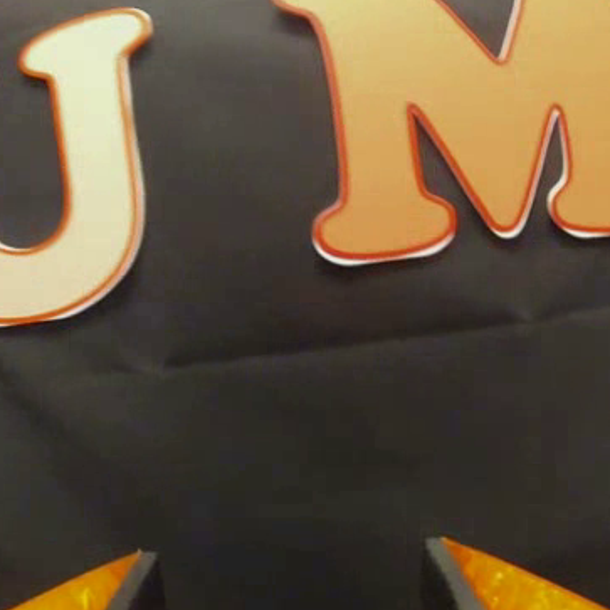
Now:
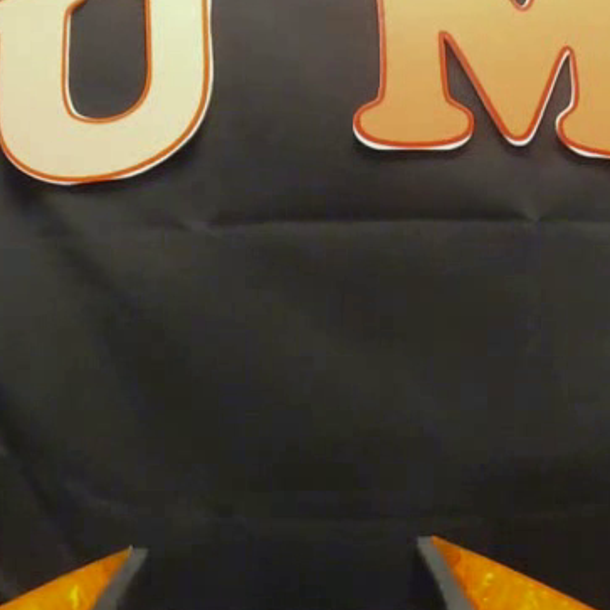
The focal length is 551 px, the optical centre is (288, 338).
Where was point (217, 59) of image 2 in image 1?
[145, 164]
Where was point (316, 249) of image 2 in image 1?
[288, 380]
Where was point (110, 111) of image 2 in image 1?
[33, 238]
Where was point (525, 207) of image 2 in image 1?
[519, 308]
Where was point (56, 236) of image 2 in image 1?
[0, 380]
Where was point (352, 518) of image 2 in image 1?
out of view
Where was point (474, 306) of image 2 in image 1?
[470, 421]
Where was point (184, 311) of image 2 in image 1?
[152, 454]
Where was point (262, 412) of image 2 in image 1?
[254, 546]
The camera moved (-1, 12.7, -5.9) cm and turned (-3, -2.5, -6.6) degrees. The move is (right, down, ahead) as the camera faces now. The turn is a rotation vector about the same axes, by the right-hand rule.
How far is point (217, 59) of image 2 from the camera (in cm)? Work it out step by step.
Match in image 1: (145, 164)
Lens distortion: too large to triangulate
Depth by eye ≈ 53.0 cm
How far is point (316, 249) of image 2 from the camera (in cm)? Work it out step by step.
Match in image 1: (288, 380)
Lens distortion: too large to triangulate
Depth by eye ≈ 57.5 cm
